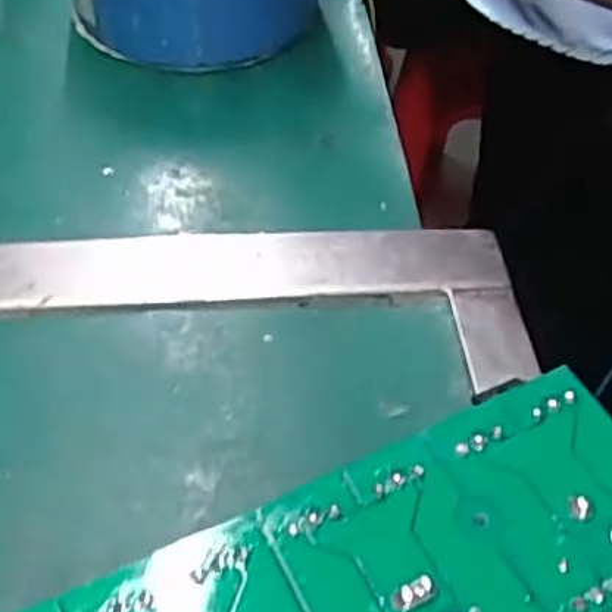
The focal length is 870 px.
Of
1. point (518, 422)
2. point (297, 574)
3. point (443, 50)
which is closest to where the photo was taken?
point (297, 574)

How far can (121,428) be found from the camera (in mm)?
283

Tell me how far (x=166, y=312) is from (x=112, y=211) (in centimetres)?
5.8

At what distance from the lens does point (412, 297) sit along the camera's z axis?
0.320 m

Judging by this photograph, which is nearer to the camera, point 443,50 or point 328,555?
point 328,555

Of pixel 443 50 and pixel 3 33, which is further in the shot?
pixel 443 50

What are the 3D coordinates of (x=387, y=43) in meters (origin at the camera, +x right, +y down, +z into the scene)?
(0.093, -0.299, 0.979)

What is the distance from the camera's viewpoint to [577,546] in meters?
0.200

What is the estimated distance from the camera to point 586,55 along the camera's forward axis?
516mm

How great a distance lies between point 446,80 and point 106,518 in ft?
3.052

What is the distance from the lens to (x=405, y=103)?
3.668 feet

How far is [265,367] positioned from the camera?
299mm

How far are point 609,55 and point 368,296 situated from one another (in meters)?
0.281

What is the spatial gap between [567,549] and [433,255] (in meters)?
0.150

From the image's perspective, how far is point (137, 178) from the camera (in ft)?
1.170

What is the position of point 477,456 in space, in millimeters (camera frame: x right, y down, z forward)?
(41, 36, 214)

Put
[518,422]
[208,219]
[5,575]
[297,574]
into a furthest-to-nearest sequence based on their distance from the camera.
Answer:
1. [208,219]
2. [5,575]
3. [518,422]
4. [297,574]

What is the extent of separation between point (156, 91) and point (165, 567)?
259 mm

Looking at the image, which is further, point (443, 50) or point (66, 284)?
point (443, 50)

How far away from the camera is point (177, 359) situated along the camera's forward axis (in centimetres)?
30.2

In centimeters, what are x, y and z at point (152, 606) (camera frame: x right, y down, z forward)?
(-3.3, 6.4, 18.9)

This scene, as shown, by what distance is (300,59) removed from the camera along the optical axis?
418 mm

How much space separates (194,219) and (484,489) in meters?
0.174
